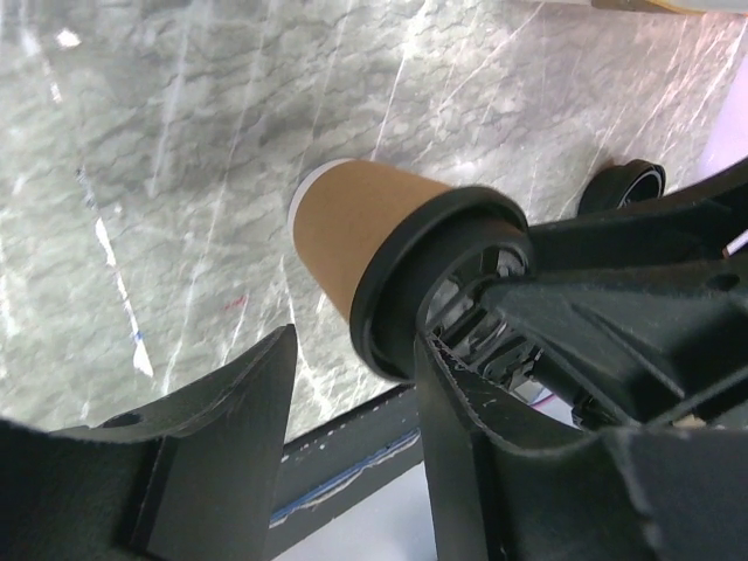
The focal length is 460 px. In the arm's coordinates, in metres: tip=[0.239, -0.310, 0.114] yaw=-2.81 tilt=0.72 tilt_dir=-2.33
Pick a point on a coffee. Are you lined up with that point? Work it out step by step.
Coffee: at (364, 223)
Spot straight below the gripper: (230, 228)
Offset right in the image ≈ 0.029 m
Offset up in the image ≈ 0.021 m
Image right, in the arm's axes = (cos(yaw), sin(yaw)) = (cos(-2.81), sin(-2.81)) = (-0.946, -0.326)
Image up, in the arm's axes = (-sin(yaw), cos(yaw)) = (0.326, -0.946)
Move = offset right × image right + offset up × image up = 0.029 × (-0.946, -0.326) + 0.021 × (0.326, -0.946) = (-0.021, -0.029) m
New position = tip + move = (0.239, -0.310) + (-0.021, -0.029) = (0.218, -0.339) m
Distance to move = √((-0.021)² + (-0.029)²) = 0.036 m
Lined up (within 0.02 m)? 0.036 ≥ 0.02, so no
